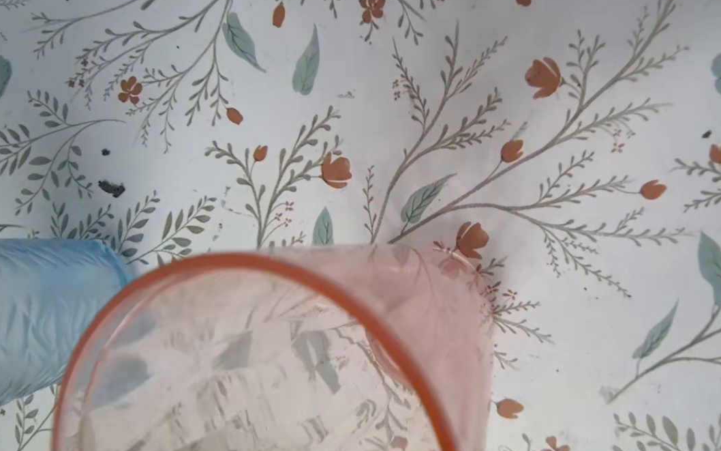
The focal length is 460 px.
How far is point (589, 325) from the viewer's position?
184 mm

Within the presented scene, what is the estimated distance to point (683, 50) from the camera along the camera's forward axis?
16.6 cm

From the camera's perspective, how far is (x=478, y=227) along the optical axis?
204 millimetres

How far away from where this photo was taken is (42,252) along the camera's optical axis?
0.827ft

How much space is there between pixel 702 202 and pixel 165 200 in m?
0.264

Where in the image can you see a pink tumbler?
(261, 403)

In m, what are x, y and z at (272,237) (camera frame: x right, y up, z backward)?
(-0.041, -0.006, -0.248)

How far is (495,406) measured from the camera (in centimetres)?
20.2

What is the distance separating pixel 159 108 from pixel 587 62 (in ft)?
0.719

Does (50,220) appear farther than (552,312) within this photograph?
Yes

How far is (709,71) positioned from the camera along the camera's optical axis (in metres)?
0.162

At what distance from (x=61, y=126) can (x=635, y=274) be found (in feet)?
1.031

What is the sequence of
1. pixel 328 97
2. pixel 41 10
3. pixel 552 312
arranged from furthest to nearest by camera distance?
pixel 41 10
pixel 328 97
pixel 552 312

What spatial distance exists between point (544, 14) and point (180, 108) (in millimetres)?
190

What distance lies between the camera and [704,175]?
0.164 m

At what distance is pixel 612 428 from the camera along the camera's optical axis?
0.181 m

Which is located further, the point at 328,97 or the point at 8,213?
the point at 8,213

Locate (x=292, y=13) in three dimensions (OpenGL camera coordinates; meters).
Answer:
(-0.031, 0.097, -0.239)
